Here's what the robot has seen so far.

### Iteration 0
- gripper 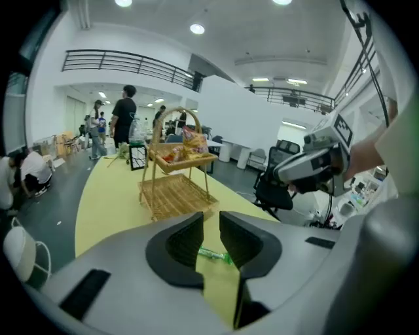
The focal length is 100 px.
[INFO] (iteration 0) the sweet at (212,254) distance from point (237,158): 3.52 m
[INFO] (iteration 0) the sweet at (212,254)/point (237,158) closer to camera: the sweet at (212,254)

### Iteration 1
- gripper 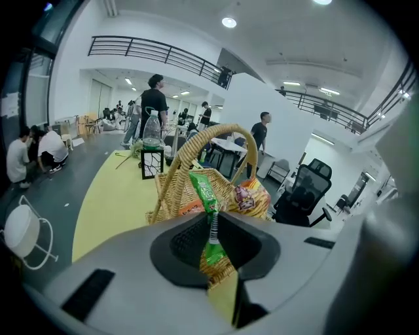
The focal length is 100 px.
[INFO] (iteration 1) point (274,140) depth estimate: 2.71 m
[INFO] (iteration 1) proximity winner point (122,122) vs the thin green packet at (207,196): the thin green packet at (207,196)
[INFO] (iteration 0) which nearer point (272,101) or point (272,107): point (272,107)
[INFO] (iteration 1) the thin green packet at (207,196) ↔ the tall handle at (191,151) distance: 0.05 m
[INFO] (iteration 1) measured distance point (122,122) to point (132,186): 5.16 m
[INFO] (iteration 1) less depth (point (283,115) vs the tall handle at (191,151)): the tall handle at (191,151)
